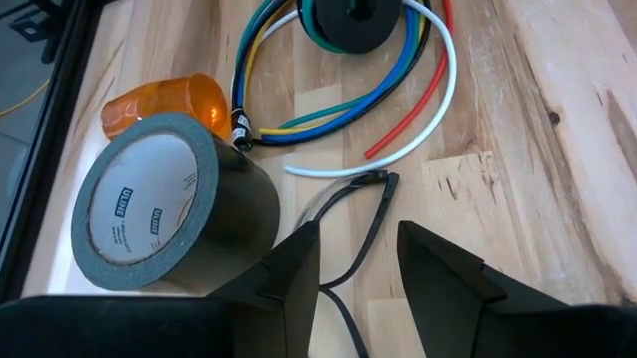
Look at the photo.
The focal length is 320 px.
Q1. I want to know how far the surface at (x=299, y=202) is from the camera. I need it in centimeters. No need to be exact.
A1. Roughly 23 centimeters.

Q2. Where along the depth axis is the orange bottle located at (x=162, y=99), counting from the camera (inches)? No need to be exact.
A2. Roughly 10 inches.

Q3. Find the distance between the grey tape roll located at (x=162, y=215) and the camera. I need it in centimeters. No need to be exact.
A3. Roughly 24 centimeters.

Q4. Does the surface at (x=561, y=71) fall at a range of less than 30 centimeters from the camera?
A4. Yes.

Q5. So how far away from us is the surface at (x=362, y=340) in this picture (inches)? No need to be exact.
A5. Roughly 7 inches.

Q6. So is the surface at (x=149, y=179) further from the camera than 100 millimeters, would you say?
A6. Yes.

